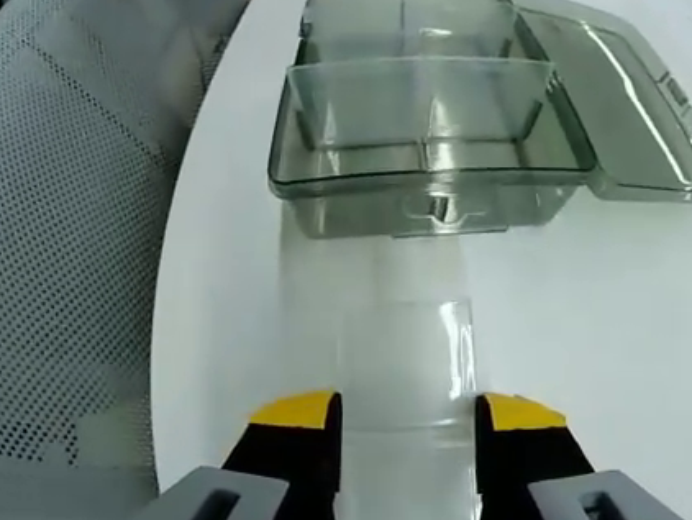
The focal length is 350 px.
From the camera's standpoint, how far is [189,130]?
233 mm

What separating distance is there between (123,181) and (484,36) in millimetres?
247

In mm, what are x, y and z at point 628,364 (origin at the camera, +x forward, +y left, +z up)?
(108, -119, -49)

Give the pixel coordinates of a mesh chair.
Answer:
[31,251]

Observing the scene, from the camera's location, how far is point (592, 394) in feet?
0.354

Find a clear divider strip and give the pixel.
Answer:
[409, 355]

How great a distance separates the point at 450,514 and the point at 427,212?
11.8 centimetres

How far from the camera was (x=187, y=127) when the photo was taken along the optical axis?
0.232m

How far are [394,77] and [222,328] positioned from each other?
0.127 m

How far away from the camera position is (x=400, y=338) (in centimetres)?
13.2

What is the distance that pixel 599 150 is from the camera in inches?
4.56

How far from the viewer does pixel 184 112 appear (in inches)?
9.01

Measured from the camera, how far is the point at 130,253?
0.173m

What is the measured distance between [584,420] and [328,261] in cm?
12.8

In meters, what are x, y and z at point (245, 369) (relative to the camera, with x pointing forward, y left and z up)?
(0.136, 0.043, -0.045)

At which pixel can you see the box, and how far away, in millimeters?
[418,120], 150 millimeters

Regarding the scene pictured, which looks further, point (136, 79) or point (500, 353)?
point (136, 79)

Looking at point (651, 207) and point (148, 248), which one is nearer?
point (651, 207)

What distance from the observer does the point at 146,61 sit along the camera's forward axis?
19.4 cm

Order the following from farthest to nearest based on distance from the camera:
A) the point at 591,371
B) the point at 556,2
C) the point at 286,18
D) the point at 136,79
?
1. the point at 286,18
2. the point at 136,79
3. the point at 556,2
4. the point at 591,371
